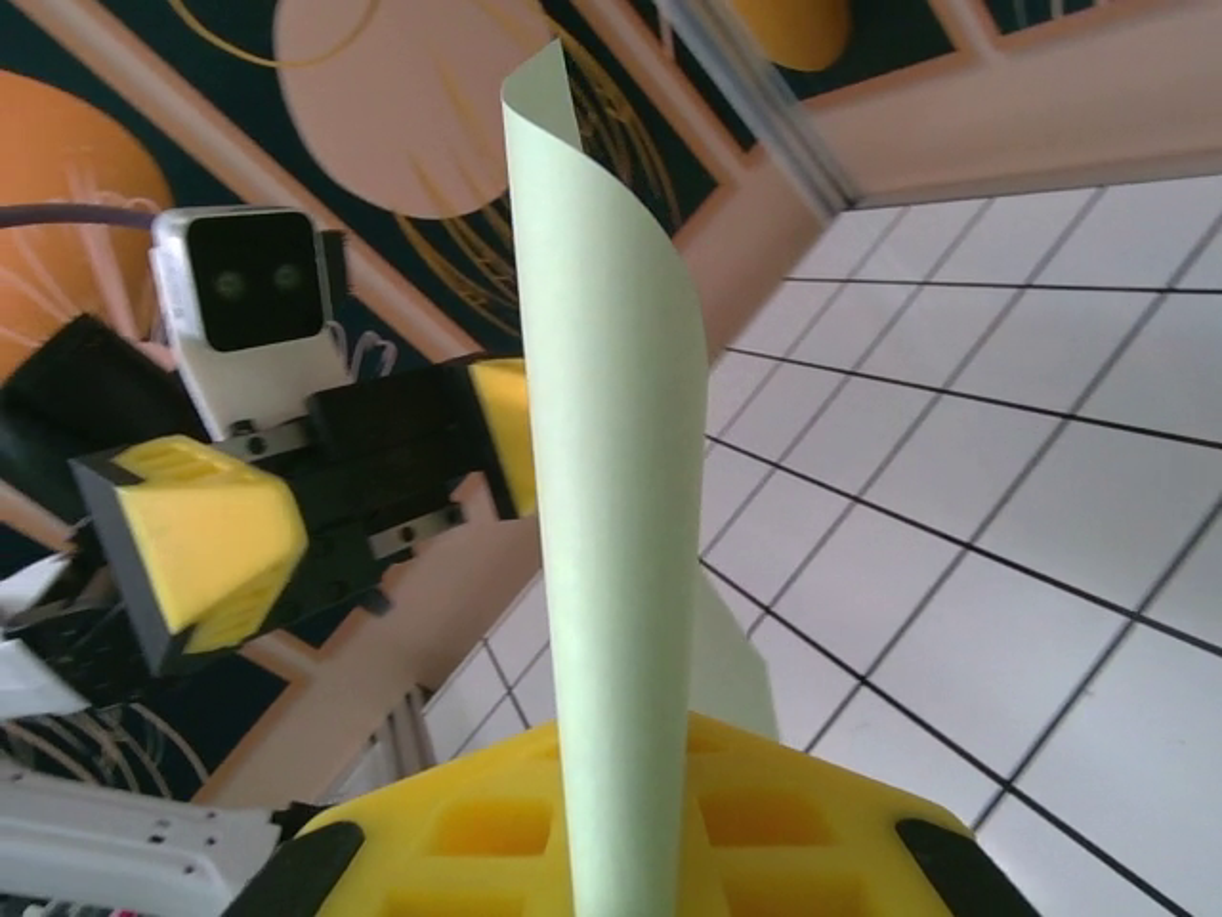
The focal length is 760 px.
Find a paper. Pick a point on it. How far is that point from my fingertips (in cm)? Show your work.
Where the fingertips would meet: pixel (627, 744), depth: about 9.3 cm
Paper: pixel (613, 329), depth: about 5.6 cm
Forward = object depth - fingertip depth = 5.6 - 9.3 = -3.7 cm
Right of the fingertips: about -0.2 cm
Down from the fingertips: about -4.5 cm
Distance = sqrt(forward^2 + right^2 + down^2) = sqrt((-3.7)^2 + (-0.2)^2 + (-4.5)^2) = 5.8 cm
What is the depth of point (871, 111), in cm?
72.4
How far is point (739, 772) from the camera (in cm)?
7.1
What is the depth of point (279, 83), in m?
0.654
